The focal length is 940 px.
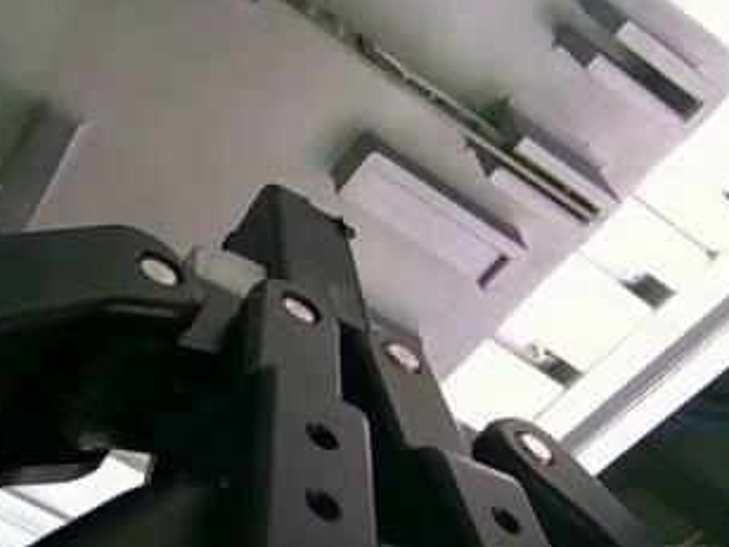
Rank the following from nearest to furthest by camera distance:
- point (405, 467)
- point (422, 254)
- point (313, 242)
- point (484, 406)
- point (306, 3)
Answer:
point (405, 467) → point (313, 242) → point (306, 3) → point (422, 254) → point (484, 406)

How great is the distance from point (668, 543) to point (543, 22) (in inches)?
55.45

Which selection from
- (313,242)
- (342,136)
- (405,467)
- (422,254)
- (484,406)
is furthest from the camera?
(484,406)

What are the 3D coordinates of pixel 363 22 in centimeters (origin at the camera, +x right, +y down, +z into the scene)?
(-0.1, -6.7, 25.3)

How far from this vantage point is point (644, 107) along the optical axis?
248 millimetres

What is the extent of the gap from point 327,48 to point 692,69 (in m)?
0.091

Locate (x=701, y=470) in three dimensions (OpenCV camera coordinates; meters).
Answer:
(0.478, 0.282, 1.416)

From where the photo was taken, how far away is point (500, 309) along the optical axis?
0.304 meters

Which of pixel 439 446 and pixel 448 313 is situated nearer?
pixel 439 446

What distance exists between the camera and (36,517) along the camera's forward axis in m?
0.349

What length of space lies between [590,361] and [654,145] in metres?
0.081

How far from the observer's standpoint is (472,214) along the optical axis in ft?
0.898

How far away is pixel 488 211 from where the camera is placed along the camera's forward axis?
0.282 meters

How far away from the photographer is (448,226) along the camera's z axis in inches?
10.85

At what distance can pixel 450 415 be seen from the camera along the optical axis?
12.3 centimetres

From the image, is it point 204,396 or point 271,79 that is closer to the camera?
point 204,396

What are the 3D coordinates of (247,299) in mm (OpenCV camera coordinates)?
(-16, 3, 123)

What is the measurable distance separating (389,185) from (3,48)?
0.372 ft

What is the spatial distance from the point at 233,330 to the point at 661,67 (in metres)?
0.163

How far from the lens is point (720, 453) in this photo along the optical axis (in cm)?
139.6

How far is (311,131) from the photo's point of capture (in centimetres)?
26.7

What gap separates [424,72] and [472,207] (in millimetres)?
42

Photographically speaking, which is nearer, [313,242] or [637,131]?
[313,242]
